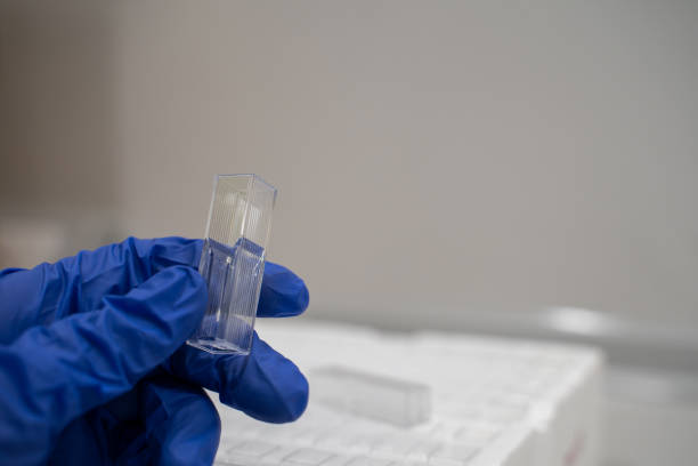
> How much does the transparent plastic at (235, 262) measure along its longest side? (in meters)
0.044
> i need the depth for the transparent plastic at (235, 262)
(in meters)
0.207
